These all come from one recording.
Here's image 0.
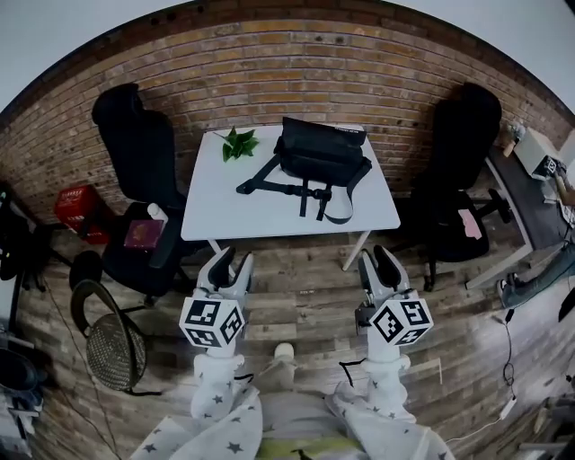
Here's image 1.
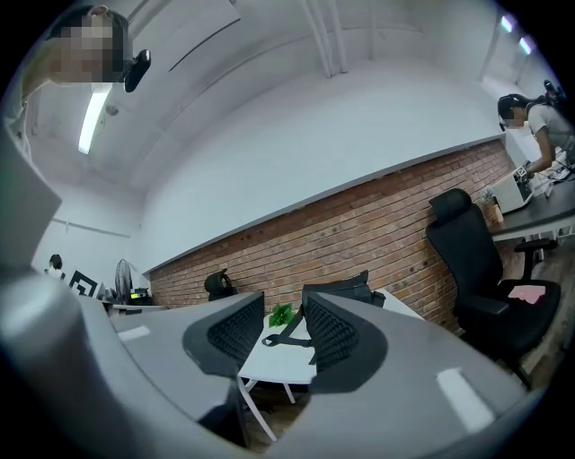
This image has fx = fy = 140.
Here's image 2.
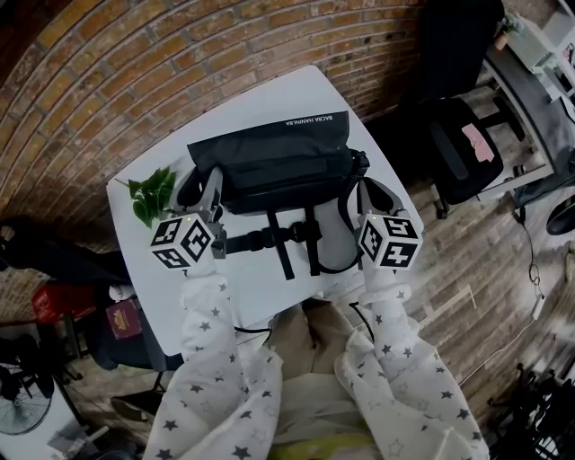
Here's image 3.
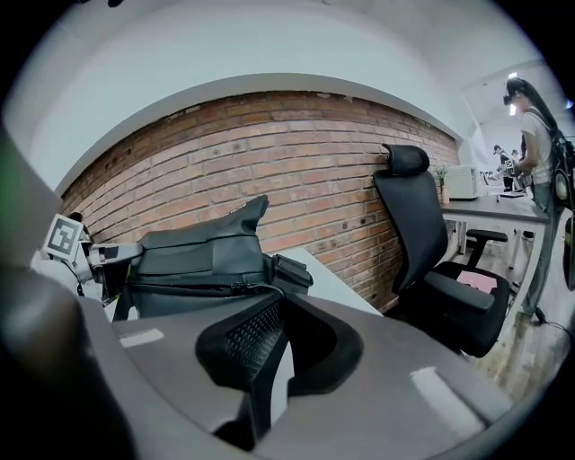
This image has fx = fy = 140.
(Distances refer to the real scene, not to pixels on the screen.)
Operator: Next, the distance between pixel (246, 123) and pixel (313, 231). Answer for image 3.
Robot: 549 mm
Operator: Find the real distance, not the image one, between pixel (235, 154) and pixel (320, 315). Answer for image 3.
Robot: 591 mm
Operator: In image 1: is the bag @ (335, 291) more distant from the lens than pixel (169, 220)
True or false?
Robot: false
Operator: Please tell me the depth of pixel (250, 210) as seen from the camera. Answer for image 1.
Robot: 991 mm
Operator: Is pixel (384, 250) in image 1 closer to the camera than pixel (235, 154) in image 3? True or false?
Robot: false
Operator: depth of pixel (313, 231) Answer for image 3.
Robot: 584 mm
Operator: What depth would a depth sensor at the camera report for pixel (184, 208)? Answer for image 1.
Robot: 1333 mm
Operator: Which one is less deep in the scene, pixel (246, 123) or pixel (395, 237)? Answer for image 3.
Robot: pixel (246, 123)
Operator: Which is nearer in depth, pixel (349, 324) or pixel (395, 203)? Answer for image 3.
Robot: pixel (349, 324)
